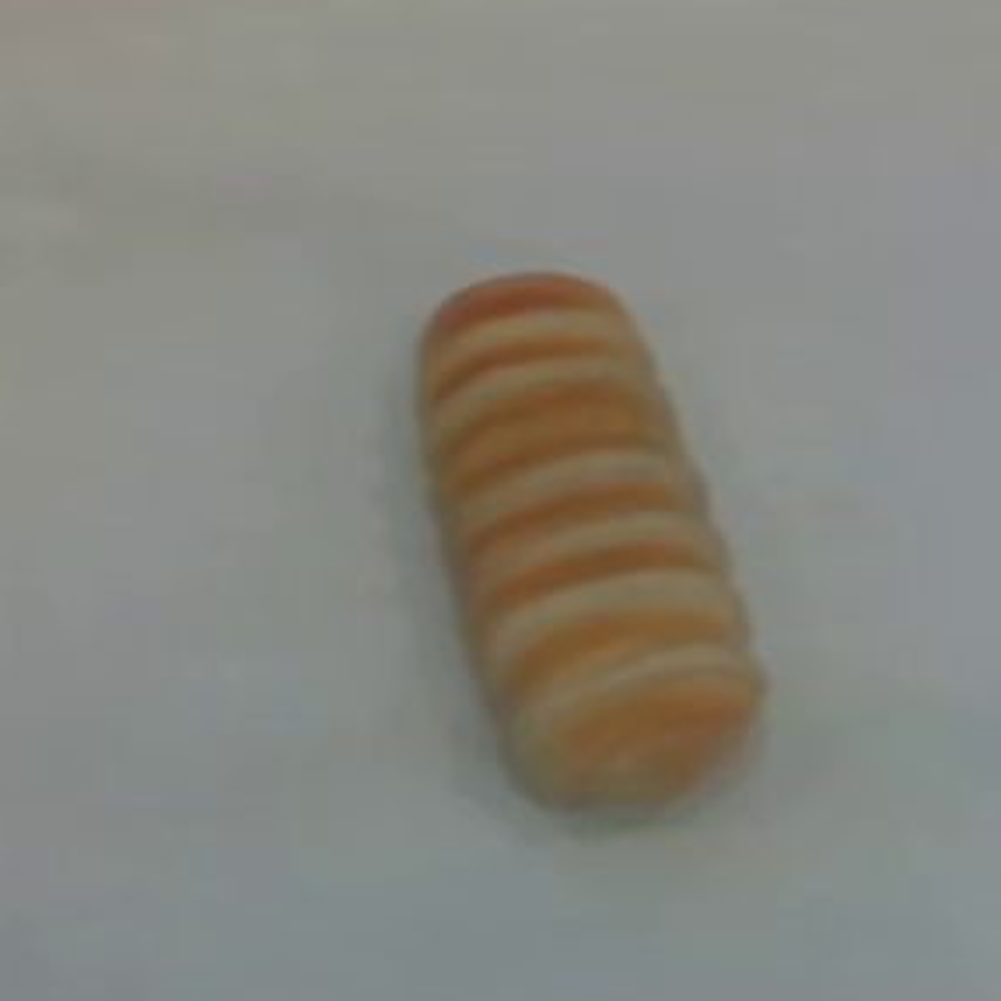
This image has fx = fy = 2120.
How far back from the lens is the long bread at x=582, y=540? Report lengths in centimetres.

47.9 centimetres

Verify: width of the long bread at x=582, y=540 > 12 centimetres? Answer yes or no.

No

